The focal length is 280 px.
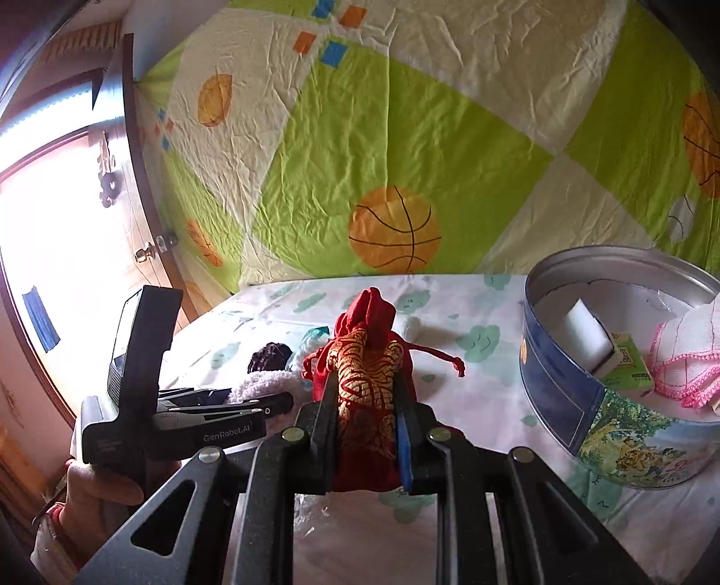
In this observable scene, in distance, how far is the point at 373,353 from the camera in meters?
0.13

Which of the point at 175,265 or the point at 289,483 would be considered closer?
the point at 289,483

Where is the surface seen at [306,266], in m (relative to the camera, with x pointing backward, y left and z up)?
(-0.537, 0.112, 0.086)

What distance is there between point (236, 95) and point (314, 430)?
577 mm

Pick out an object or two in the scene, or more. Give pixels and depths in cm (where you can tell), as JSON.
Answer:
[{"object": "white pink-edged cloth", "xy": [684, 356]}, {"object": "crinkled clear wrapper", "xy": [311, 509]}, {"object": "round blue tin", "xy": [563, 396], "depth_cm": 13.0}, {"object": "wooden door", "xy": [149, 252], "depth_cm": 69.5}]

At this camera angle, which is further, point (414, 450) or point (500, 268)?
point (500, 268)

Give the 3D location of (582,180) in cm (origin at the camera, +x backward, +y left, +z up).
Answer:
(-24.3, -28.4, 16.8)

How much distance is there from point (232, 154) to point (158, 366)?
1.616 ft

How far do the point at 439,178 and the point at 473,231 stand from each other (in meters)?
0.09

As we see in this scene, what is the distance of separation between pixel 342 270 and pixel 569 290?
37.7 cm

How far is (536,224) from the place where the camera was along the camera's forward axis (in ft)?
1.02

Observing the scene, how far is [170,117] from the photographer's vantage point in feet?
1.53

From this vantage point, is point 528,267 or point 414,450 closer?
point 414,450

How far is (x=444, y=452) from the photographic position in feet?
0.23

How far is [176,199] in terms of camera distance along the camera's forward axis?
24.58 inches

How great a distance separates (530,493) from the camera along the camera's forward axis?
0.161ft

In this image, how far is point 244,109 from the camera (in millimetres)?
378

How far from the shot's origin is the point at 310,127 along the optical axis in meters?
0.35
